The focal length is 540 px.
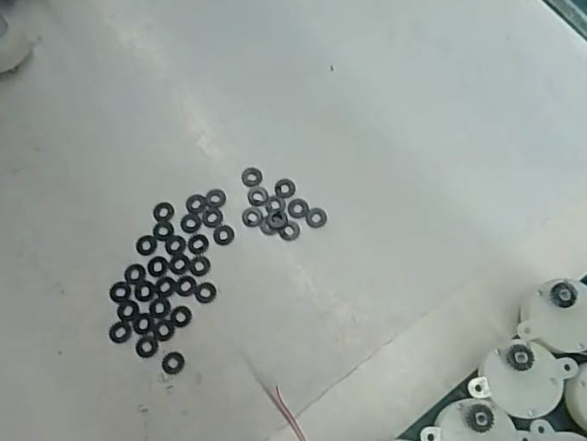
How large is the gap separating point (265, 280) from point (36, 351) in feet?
0.379

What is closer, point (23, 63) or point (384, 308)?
point (384, 308)

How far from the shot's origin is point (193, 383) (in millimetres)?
252

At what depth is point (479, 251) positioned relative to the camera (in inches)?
10.48

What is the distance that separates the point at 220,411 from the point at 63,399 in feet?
0.244

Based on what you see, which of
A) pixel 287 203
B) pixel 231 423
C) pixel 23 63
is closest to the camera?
pixel 231 423

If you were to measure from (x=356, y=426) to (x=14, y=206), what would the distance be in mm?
205

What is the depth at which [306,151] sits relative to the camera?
0.937ft

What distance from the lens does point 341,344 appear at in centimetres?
25.6

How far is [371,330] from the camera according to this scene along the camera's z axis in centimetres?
25.7

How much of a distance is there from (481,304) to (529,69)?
135 mm

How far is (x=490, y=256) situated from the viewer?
26.5 cm

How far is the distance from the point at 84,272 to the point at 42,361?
46 mm

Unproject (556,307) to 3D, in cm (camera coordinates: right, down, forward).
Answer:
(11.5, 3.8, 23.2)

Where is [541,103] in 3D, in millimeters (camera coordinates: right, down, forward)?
(133, -63, 287)

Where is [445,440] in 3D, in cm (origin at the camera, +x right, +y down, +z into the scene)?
(6.3, 9.2, 22.1)

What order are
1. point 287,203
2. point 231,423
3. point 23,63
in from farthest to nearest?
point 23,63, point 287,203, point 231,423

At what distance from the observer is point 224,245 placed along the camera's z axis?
0.894ft

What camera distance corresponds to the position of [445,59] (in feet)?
0.976

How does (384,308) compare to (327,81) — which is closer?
(384,308)

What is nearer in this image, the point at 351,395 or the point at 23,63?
the point at 351,395

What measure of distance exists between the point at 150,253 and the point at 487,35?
219mm

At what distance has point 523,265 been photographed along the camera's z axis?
26.2cm
